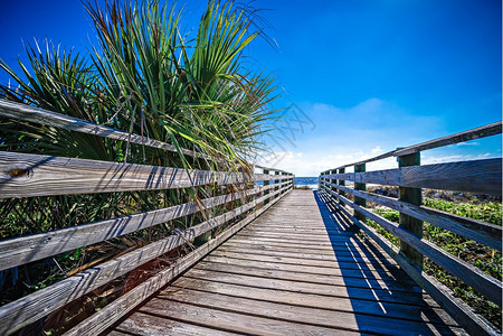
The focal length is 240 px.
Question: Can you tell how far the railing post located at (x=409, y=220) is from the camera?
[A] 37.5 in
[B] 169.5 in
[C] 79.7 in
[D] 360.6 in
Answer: C

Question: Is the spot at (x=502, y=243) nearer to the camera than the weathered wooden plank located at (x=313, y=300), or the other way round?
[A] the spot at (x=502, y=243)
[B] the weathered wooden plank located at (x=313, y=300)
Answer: A

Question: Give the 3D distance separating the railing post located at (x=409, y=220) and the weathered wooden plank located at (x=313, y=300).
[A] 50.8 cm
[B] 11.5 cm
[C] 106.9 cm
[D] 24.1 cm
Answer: C

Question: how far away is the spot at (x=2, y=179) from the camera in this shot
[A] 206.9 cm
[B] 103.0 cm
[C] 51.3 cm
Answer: B

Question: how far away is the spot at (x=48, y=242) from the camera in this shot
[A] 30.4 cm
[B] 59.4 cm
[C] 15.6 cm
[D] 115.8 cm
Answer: D

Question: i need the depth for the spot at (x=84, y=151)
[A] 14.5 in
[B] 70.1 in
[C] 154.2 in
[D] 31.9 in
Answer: B

